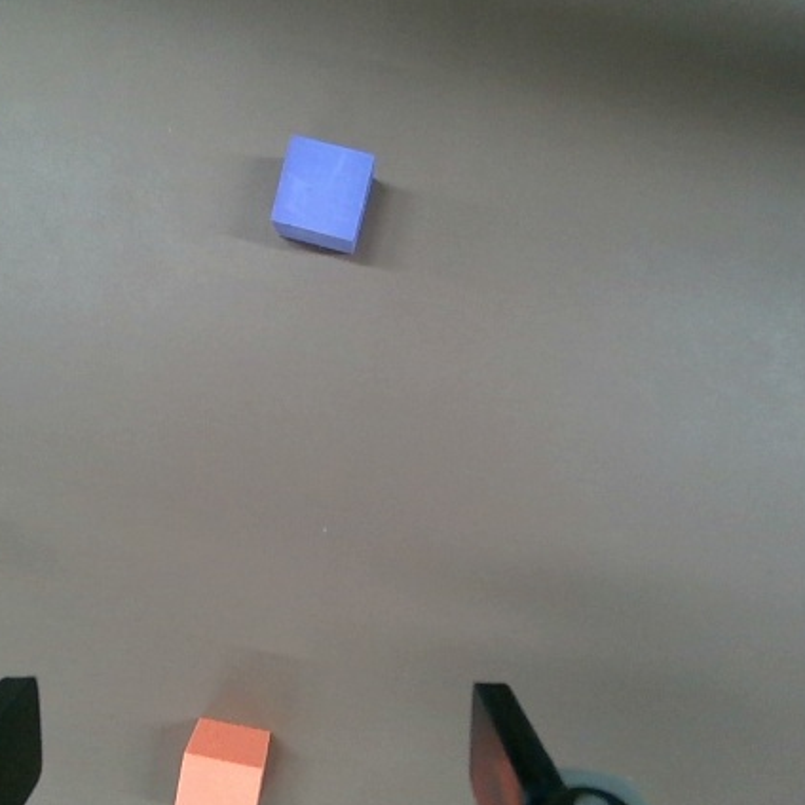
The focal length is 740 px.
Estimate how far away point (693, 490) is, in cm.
56.8
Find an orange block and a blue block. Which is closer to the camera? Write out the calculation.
Orange block: pixel (226, 756), depth: about 55.6 cm
Blue block: pixel (325, 188), depth: about 49.9 cm
Comparison: 49.9 < 55.6
Answer: blue block
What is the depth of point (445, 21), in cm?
54.6
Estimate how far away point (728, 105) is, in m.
0.542
